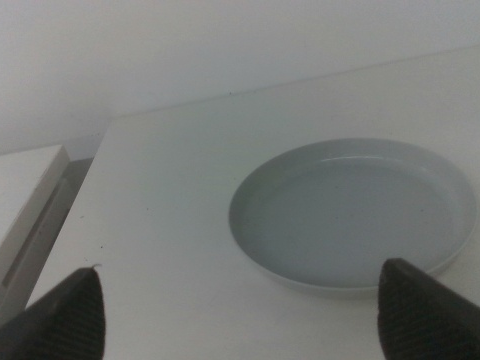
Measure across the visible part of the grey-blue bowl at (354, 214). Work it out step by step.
True span: about 18.5 cm
Edge pixels: (229, 213), (475, 213)
Span in pixels = 475 - 229 = 246 px
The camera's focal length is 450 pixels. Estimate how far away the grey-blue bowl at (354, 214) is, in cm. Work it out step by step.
Depth = focal length * true span / span in pixels = 450 * 18.5 / 246 = 33.8 cm
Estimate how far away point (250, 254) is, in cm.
35.1
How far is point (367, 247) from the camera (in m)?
0.335
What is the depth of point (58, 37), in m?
0.575
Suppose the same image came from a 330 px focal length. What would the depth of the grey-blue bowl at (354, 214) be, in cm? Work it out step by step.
Depth = focal length * true span / span in pixels = 330 * 18.5 / 246 = 24.8 cm
